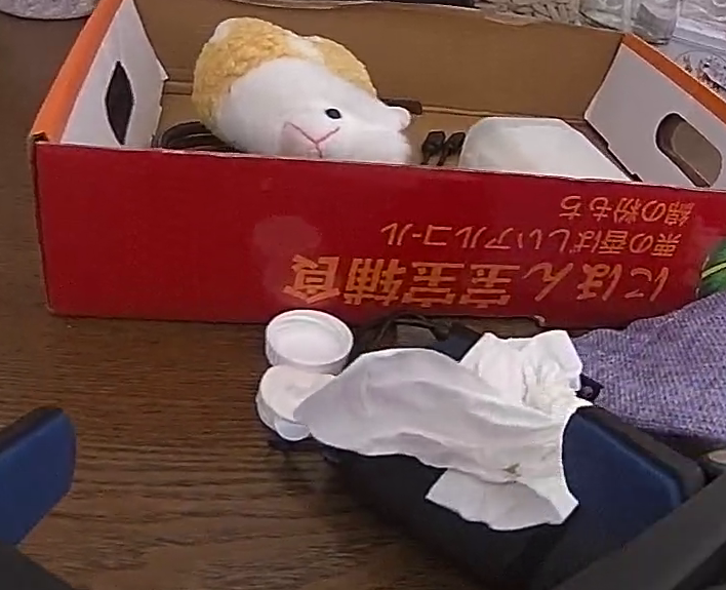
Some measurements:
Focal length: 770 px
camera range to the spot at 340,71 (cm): 36.7
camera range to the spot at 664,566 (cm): 7.4
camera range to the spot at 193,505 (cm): 21.1
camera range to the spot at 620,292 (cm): 29.9
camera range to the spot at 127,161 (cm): 23.0
